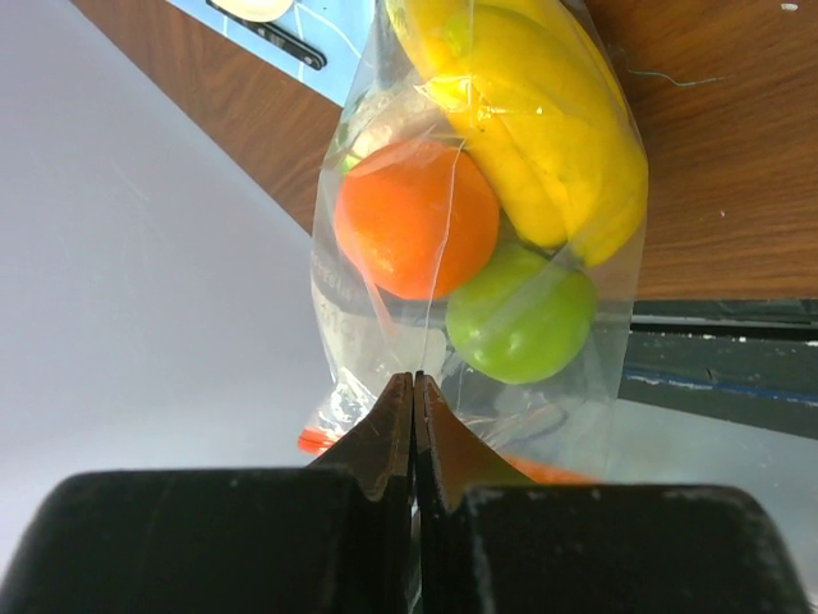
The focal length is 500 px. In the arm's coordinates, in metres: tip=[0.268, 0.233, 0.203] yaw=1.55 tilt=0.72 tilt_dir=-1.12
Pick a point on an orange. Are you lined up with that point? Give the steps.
Orange: at (418, 207)
Going straight down, the gripper lands at: (698, 25)
Offset right in the picture ≈ -0.048 m
Offset up in the picture ≈ -0.031 m
Picture right, in the arm's axes = (cos(yaw), sin(yaw)) = (cos(1.55), sin(1.55)) = (0.021, 1.000)
Picture up, in the arm's axes = (-sin(yaw), cos(yaw)) = (-1.000, 0.021)
Move = offset right * picture right + offset up * picture up = -0.048 * (0.021, 1.000) + (-0.031) * (-1.000, 0.021) = (0.030, -0.049) m
Target = tip + move = (0.268, 0.233) + (0.030, -0.049) = (0.298, 0.184) m
Distance to move = sqrt(0.030^2 + (-0.049)^2) = 0.057 m
Lined up (within 0.02 m)? 0.057 >= 0.02, so no
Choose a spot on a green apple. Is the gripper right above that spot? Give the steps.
Green apple: at (524, 297)
Going straight down, the gripper lands at: (698, 25)
Offset right in the picture ≈ 0.004 m
Offset up in the picture ≈ -0.068 m
Picture right, in the arm's axes = (cos(yaw), sin(yaw)) = (cos(1.55), sin(1.55)) = (0.021, 1.000)
Picture up, in the arm's axes = (-sin(yaw), cos(yaw)) = (-1.000, 0.021)
Move = offset right * picture right + offset up * picture up = 0.004 * (0.021, 1.000) + (-0.068) * (-1.000, 0.021) = (0.068, 0.003) m
Target = tip + move = (0.268, 0.233) + (0.068, 0.003) = (0.336, 0.236) m
Distance to move = sqrt(0.068^2 + 0.003^2) = 0.068 m
Lined up (within 0.02 m)? 0.068 >= 0.02, so no
